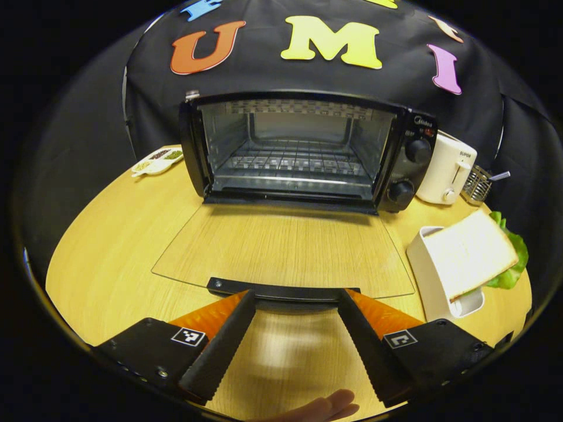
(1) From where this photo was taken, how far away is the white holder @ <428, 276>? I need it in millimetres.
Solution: 135 millimetres
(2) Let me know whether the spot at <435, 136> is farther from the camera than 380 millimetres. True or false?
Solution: False
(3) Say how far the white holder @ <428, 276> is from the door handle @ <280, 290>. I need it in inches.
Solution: 5.9 inches
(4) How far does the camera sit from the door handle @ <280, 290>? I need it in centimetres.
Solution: 14.7 centimetres
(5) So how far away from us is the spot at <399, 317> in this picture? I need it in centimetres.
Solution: 7.7 centimetres
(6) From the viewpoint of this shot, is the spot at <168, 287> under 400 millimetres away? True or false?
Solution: True
